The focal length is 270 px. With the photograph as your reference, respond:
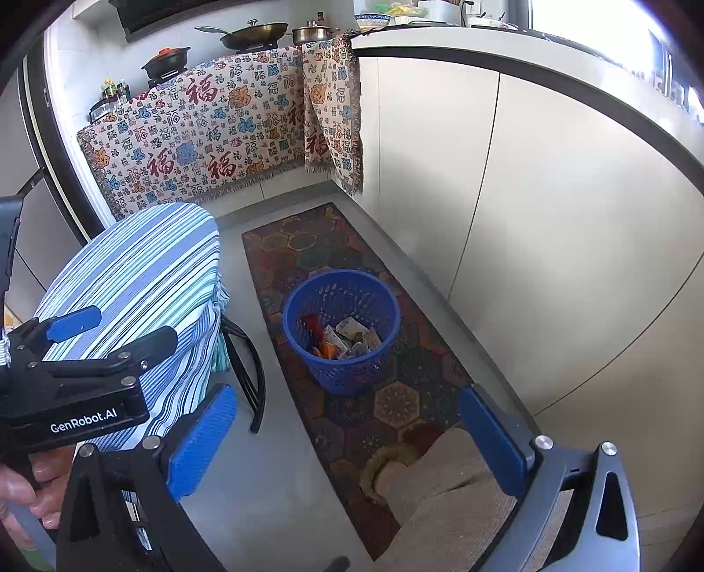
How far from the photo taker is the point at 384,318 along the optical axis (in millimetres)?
666

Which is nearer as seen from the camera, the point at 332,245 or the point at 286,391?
the point at 286,391

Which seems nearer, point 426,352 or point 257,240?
point 426,352

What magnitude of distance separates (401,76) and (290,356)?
835mm

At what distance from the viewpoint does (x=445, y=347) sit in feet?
2.530

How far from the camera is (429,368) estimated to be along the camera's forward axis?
735 millimetres

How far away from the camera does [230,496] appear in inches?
21.26

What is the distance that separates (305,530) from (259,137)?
4.367 ft

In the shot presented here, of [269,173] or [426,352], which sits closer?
[426,352]

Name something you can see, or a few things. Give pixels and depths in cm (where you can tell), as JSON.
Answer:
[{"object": "blue striped cloth", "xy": [136, 290], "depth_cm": 36.3}, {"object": "blue mesh waste basket", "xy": [342, 328]}, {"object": "patterned floor runner", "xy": [387, 404], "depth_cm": 68.2}]

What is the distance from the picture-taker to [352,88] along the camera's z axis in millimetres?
660

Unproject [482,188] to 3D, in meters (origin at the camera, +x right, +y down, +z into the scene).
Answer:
(0.276, -0.235, 0.466)

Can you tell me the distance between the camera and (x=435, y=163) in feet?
1.831

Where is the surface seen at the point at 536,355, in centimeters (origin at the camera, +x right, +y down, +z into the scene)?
(41.2, 11.1, 47.8)

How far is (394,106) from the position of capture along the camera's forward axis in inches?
22.57

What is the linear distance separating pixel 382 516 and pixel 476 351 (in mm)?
531

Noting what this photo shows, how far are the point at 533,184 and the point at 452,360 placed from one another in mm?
540

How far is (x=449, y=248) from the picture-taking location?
65.6cm
